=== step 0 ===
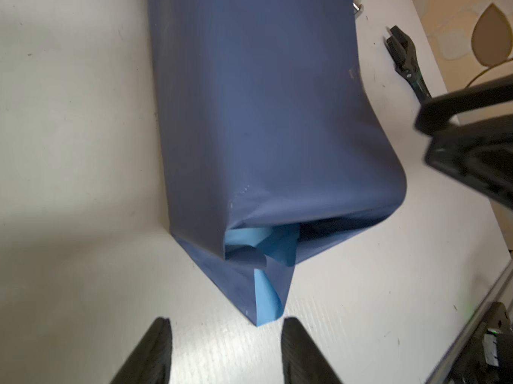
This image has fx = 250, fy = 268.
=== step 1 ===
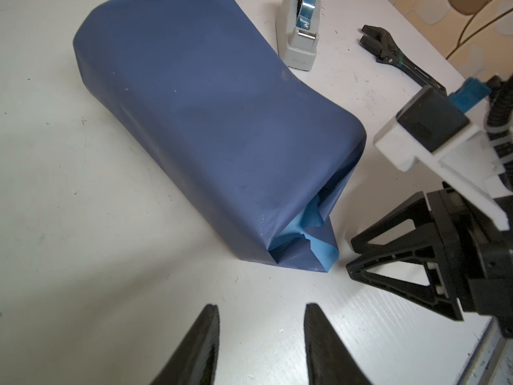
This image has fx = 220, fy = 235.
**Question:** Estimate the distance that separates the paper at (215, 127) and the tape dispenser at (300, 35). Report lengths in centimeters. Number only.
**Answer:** 23.0

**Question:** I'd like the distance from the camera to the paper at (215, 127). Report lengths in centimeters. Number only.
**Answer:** 16.4

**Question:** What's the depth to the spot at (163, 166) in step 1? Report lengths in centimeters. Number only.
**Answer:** 18.8

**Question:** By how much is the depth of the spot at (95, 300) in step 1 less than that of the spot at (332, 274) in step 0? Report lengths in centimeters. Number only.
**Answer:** 7.5

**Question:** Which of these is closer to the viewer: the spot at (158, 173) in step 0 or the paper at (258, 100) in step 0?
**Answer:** paper at (258, 100) in step 0

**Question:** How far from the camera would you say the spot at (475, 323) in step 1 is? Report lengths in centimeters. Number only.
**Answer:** 23.6

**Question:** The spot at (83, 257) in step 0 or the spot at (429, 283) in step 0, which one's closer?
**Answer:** spot at (83, 257) in step 0

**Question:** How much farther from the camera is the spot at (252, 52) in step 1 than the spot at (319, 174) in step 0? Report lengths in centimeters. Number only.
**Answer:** 5.5

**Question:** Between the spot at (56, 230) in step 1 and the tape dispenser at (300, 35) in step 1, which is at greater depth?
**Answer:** tape dispenser at (300, 35) in step 1

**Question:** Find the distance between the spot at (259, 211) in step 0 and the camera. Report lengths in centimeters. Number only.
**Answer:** 11.6

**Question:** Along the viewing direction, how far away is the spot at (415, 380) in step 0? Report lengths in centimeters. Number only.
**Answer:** 28.3

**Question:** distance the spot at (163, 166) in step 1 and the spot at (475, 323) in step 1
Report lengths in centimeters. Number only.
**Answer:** 36.8

